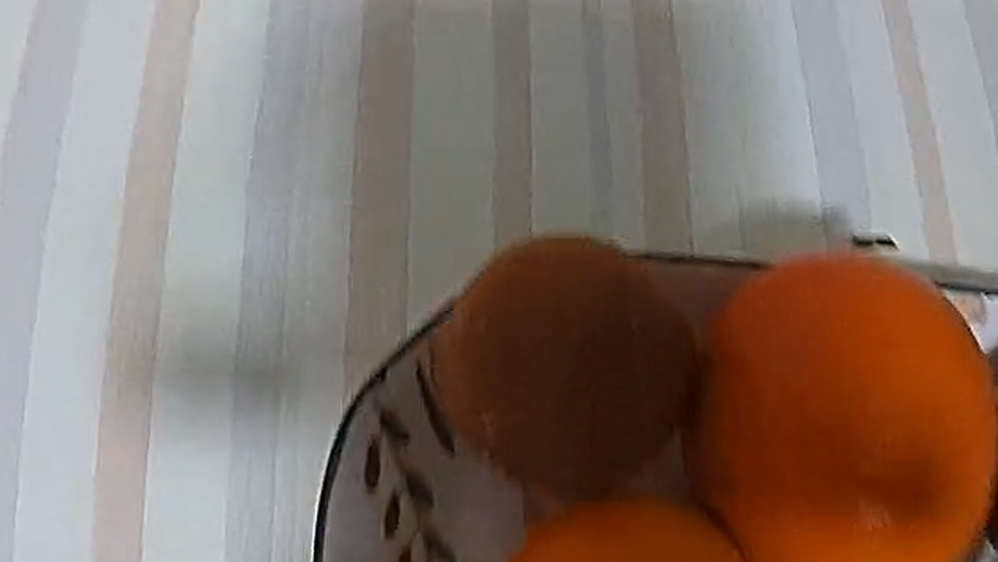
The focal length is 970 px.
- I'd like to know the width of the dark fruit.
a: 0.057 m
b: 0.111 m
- a: 0.057 m
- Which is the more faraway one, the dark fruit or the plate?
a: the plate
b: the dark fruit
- a: the plate
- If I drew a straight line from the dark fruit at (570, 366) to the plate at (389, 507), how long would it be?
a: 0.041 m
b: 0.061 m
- b: 0.061 m
